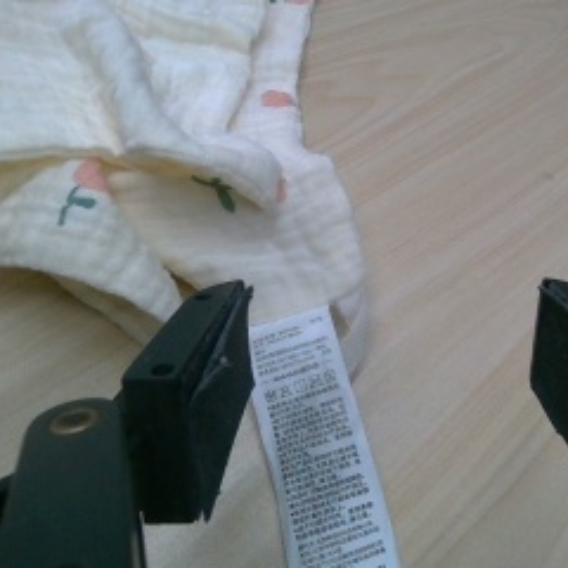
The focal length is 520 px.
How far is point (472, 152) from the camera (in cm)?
24.7
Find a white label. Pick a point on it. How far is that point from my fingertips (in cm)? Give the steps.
Where the fingertips would meet: pixel (387, 318), depth ~ 11.4 cm
White label: pixel (320, 431), depth ~ 15.5 cm
Forward = object depth - fingertip depth = 15.5 - 11.4 = 4.1 cm
Right of the fingertips ~ -1.6 cm
Down from the fingertips ~ 3.7 cm
Straight-line distance = sqrt(forward**2 + right**2 + down**2) = sqrt(4.1**2 + (-1.6)**2 + 3.7**2) = 5.7 cm
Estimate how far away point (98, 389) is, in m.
0.15
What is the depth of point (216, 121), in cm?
21.8
